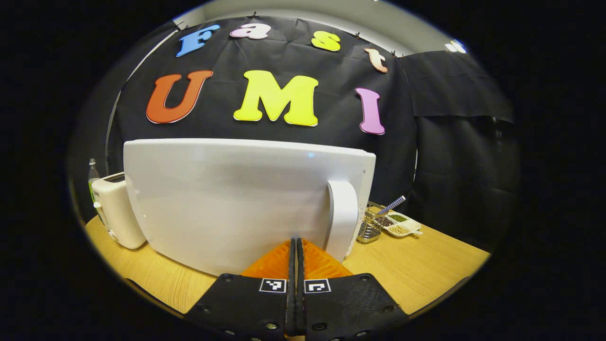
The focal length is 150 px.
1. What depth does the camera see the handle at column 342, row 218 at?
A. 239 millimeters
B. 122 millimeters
B
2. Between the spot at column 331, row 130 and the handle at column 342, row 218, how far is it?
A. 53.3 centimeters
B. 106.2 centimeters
A
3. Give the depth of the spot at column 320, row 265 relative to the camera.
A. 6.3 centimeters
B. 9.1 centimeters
B
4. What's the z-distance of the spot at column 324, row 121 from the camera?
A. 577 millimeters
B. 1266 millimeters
A
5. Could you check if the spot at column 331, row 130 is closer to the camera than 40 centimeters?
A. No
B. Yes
A
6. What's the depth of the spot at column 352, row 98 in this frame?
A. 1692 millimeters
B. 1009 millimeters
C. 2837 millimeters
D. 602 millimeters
D
